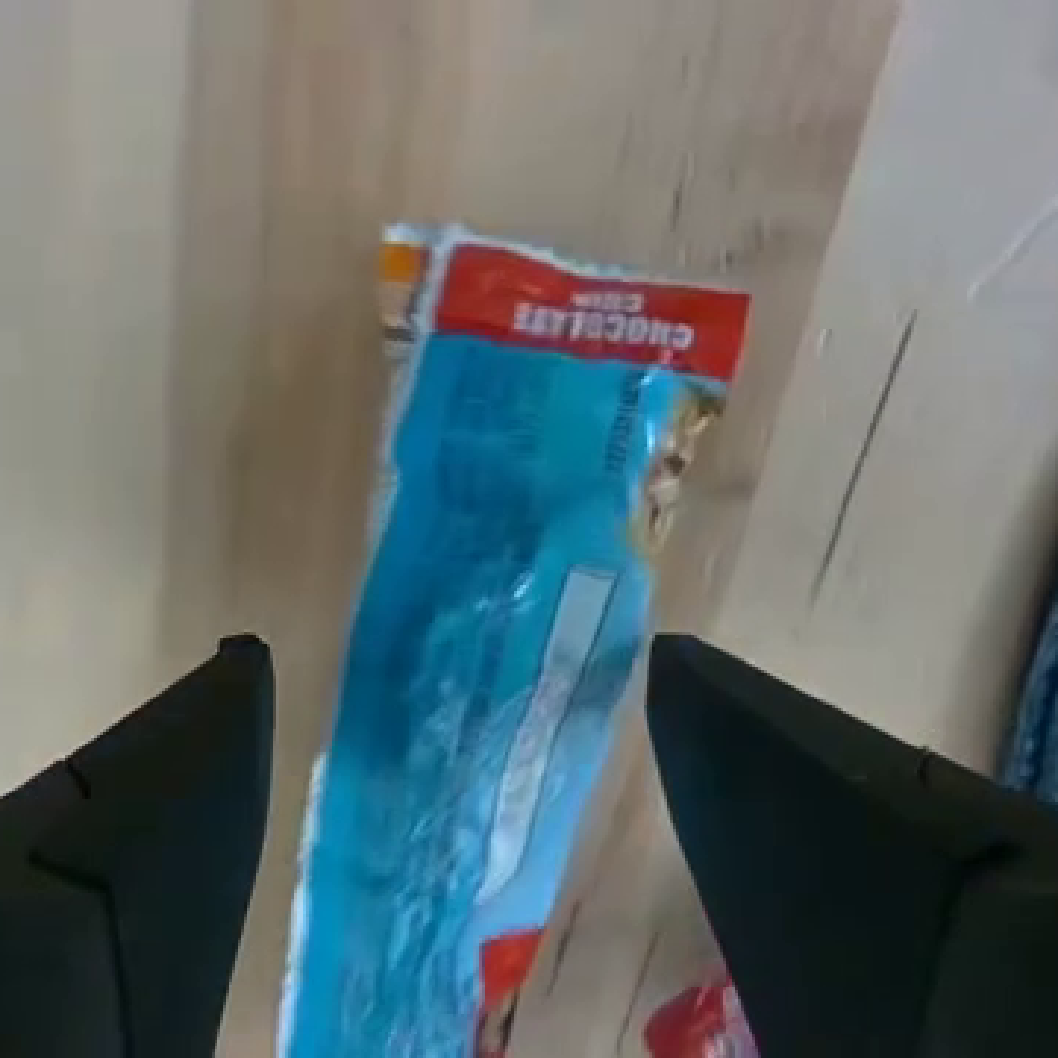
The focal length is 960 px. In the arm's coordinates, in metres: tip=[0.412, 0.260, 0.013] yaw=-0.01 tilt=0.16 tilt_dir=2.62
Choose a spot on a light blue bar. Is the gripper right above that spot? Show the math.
Light blue bar: at (492, 662)
Where the gripper would land: (484, 686)
Gap right in the image ≈ 0.001 m
Gap up in the image ≈ 0.007 m
Image right, in the arm's axes = (cos(yaw), sin(yaw)) = (cos(-0.01), sin(-0.01)) = (1.000, -0.010)
Image up, in the arm's axes = (-sin(yaw), cos(yaw)) = (0.010, 1.000)
Move = gap right × image right + gap up × image up = 0.001 × (1.000, -0.010) + 0.007 × (0.010, 1.000) = (0.001, 0.007) m
New position = tip + move = (0.412, 0.260) + (0.001, 0.007) = (0.413, 0.267) m
Length of the move = √(0.001² + 0.007²) = 0.007 m
Lined up (within 0.02 m)? 0.007 < 0.02, so yes
